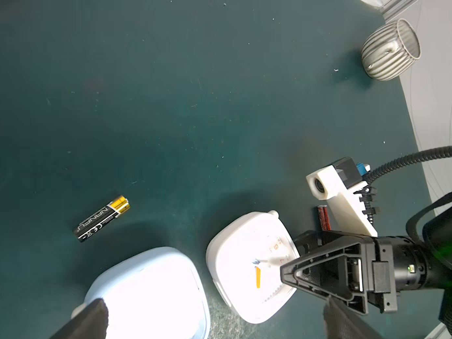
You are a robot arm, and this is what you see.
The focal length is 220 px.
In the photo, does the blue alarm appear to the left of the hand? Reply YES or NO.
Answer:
YES
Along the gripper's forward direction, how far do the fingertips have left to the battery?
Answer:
around 0.098 metres
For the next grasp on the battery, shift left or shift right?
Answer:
left
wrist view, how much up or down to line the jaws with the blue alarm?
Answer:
down: 0.068 metres
